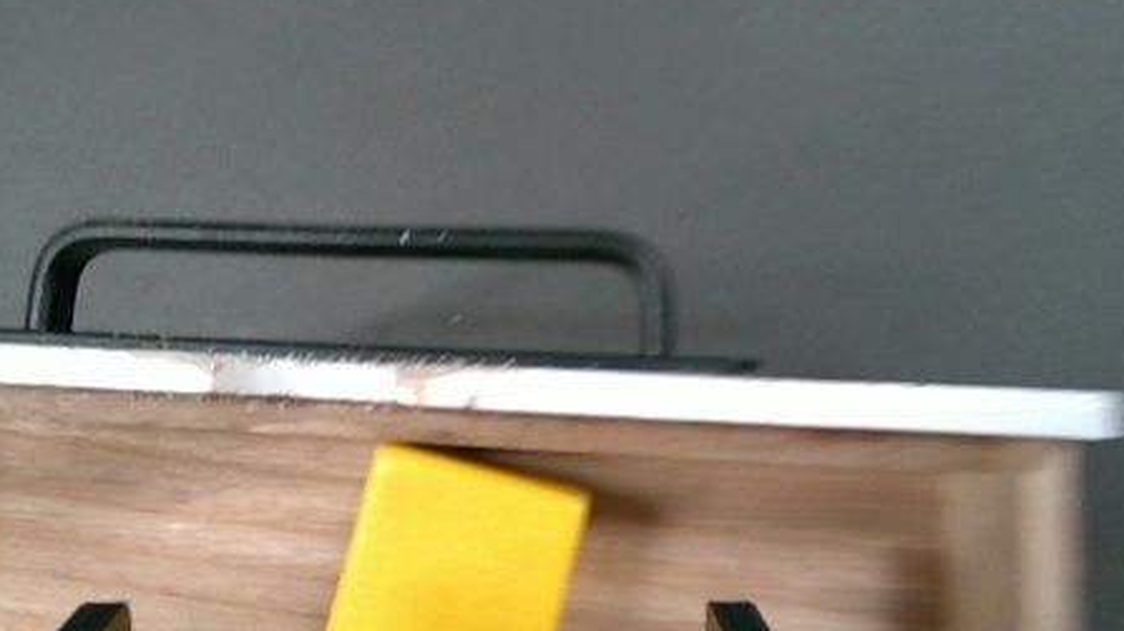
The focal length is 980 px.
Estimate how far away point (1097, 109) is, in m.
0.357
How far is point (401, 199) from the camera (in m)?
0.391
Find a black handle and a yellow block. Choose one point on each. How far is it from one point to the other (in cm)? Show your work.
Black handle: pixel (59, 270), depth ~ 25.1 cm
Yellow block: pixel (461, 559), depth ~ 21.7 cm
Gap across the image ~ 12.3 cm
Depth gap = 25.1 - 21.7 = 3.4 cm
Total distance = sqrt(gap across the image**2 + depth gap**2) = sqrt(12.3**2 + 3.4**2) = 12.8 cm
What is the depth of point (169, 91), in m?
0.407
